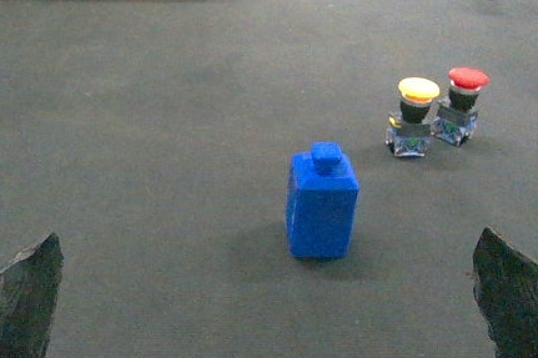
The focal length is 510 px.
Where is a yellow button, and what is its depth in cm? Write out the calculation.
Location: (420, 90)
Edge pixels: (400, 90), (438, 90)
Size in pixels = 438 - 400 = 38 px
Real size ≈ 3.8 cm
Distance = focal length × real size / size in pixels = 510 × 3.8 / 38 = 51.0 cm
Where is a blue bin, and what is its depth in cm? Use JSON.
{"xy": [322, 183], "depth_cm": 37.3}
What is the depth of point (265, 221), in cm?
44.7
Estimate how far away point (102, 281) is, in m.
0.39
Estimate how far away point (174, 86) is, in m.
0.69
